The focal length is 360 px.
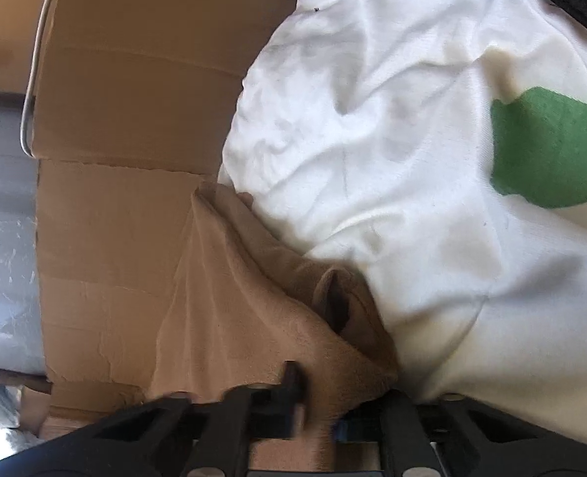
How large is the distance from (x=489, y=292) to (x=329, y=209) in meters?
0.098

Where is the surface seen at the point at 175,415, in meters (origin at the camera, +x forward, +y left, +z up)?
(0.076, 0.029, -0.041)

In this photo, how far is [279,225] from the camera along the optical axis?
8.63 inches

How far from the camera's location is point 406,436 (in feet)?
0.220

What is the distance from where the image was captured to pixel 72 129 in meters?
0.304

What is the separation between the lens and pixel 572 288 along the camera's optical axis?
69mm

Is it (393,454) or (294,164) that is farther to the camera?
(294,164)

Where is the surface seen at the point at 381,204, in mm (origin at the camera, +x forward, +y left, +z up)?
(142, -35, 14)

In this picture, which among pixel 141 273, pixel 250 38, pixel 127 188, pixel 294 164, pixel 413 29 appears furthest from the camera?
pixel 141 273

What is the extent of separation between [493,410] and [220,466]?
70mm

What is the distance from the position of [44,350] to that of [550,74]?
0.754 meters

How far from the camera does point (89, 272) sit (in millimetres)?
454

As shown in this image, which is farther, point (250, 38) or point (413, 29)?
point (250, 38)

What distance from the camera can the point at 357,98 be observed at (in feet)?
0.566

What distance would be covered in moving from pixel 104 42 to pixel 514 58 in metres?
0.315

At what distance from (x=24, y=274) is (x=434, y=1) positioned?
63.0 centimetres

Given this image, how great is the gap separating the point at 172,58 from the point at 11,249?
0.403 metres

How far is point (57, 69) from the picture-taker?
25.4cm

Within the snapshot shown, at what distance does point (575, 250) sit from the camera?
0.207 feet

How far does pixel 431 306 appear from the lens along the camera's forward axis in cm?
11.1

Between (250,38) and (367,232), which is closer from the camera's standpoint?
(367,232)

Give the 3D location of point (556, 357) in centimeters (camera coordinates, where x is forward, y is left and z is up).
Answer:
(7.1, -6.7, -2.8)

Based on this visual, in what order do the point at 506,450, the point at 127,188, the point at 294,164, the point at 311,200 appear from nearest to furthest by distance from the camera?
the point at 506,450 → the point at 311,200 → the point at 294,164 → the point at 127,188
